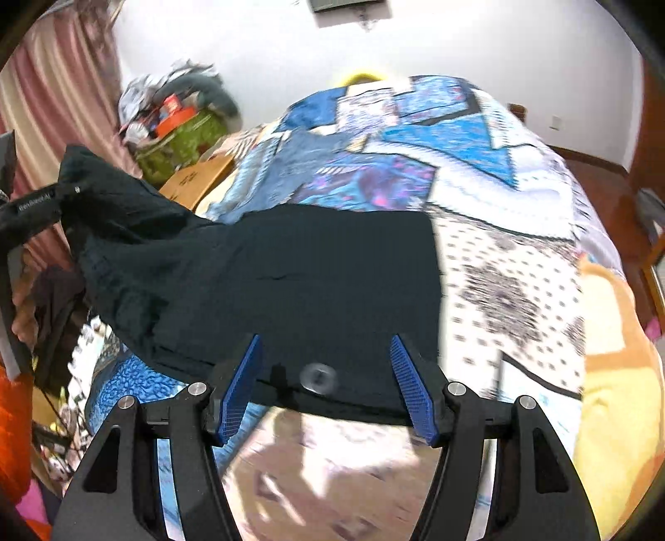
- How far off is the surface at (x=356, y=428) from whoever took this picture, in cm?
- 12.5cm
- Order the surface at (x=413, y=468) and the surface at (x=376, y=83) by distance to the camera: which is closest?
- The surface at (x=413, y=468)
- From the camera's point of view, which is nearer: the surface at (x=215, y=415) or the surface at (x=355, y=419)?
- The surface at (x=215, y=415)
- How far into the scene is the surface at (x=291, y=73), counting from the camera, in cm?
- 118.5cm
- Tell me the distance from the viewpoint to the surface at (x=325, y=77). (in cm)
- 118.1cm
